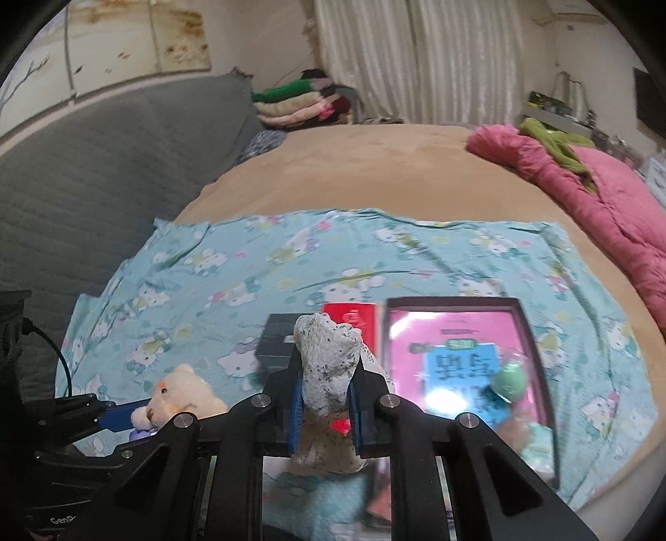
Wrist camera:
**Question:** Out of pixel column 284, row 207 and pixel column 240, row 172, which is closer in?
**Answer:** Pixel column 284, row 207

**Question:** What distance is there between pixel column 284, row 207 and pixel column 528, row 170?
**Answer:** 35 inches

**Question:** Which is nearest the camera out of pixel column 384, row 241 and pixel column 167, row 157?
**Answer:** Pixel column 384, row 241

